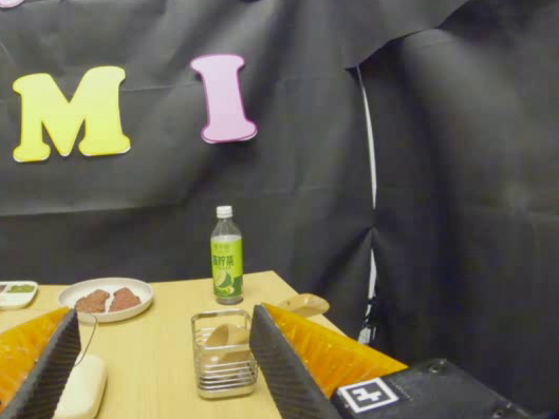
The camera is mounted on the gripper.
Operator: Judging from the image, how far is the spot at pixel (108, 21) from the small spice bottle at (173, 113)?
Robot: This image doesn't seem to have a small spice bottle in it.
Operator: depth of the spot at pixel (427, 299)
Robot: 81.4 cm.
Operator: Point to a pale dish.
Robot: (82, 403)
Operator: Pick the nearer of the spot at pixel (110, 392) and the green bottle.
Robot: The spot at pixel (110, 392).
Operator: Estimate depth: the spot at pixel (274, 35).
Robot: 95.1 cm.
Operator: Locate a plate with one point.
Robot: (110, 286)
